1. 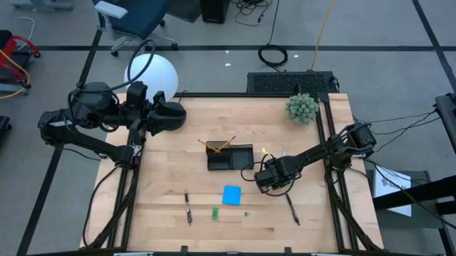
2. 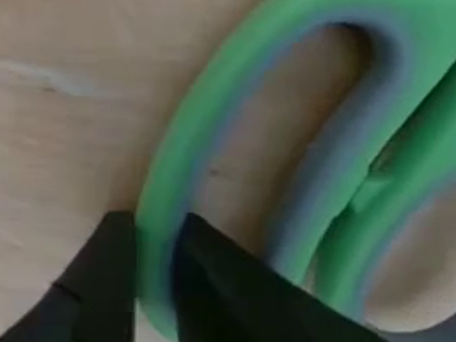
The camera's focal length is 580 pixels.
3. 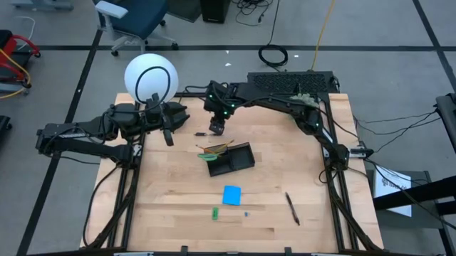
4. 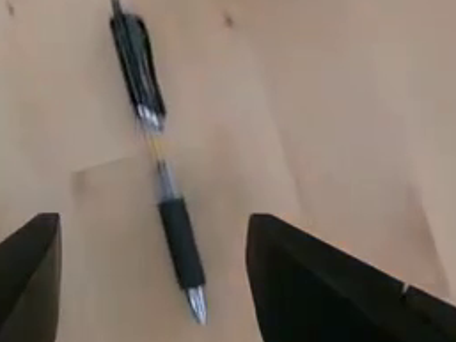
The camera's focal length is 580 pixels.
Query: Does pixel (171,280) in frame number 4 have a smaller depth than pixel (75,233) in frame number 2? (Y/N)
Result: N
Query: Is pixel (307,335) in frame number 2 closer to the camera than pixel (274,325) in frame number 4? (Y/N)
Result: Y
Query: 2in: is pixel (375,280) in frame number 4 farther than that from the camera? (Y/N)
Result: Y
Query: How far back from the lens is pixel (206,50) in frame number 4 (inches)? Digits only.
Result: 10.1
